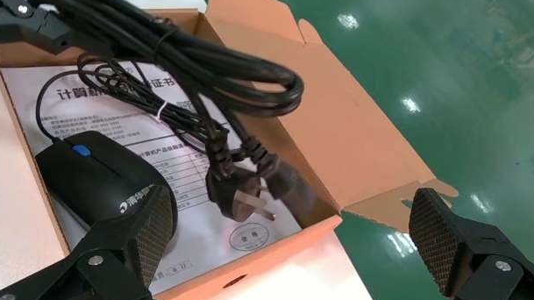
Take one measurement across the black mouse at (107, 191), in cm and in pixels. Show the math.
Real span ~ 5.9 cm
Endpoints: (80, 220), (140, 158)
Span in the image = sqrt((140 - 80)**2 + (220 - 158)**2) = 86 px
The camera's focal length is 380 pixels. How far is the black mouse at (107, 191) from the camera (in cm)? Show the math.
Depth = focal length * real span / span in the image = 380 * 5.9 / 86 = 26.1 cm
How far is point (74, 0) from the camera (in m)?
0.213
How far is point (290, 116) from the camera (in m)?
0.327
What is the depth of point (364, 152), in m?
0.375
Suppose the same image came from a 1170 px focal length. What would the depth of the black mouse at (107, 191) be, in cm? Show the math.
Depth = focal length * real span / span in the image = 1170 * 5.9 / 86 = 80.3 cm
